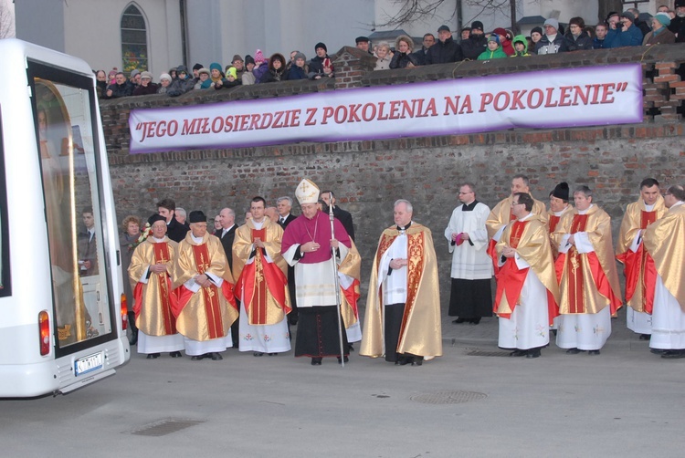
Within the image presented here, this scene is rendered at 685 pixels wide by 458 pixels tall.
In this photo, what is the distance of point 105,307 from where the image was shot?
8.54m

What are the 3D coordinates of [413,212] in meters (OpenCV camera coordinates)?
(1.06, -0.25, 14.81)

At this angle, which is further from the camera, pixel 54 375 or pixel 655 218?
pixel 655 218

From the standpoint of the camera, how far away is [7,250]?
7.61 meters

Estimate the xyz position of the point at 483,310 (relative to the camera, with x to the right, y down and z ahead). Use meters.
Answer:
(1.88, 1.09, 13.14)

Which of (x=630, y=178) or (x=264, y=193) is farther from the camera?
(x=264, y=193)

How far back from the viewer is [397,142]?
1474 cm

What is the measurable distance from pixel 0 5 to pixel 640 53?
92.4 ft

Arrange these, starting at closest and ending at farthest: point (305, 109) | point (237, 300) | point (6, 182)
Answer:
1. point (6, 182)
2. point (237, 300)
3. point (305, 109)

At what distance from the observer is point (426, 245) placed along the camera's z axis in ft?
34.8

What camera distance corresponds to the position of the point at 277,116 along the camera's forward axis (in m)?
15.8

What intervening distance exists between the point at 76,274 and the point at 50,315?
58cm

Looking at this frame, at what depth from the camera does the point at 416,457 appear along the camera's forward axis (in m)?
6.65

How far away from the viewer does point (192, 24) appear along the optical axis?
28891mm

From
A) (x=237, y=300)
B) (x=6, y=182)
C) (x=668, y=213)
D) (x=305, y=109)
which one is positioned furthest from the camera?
(x=305, y=109)

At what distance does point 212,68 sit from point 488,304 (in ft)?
22.3

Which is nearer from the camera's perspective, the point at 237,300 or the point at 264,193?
the point at 237,300

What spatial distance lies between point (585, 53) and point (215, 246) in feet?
18.4

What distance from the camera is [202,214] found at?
38.7 feet

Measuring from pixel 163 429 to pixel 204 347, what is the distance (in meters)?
3.75

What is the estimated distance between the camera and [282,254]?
11.1m

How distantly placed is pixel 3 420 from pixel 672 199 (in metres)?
7.07

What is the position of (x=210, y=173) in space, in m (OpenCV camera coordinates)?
(-2.21, -0.93, 16.56)
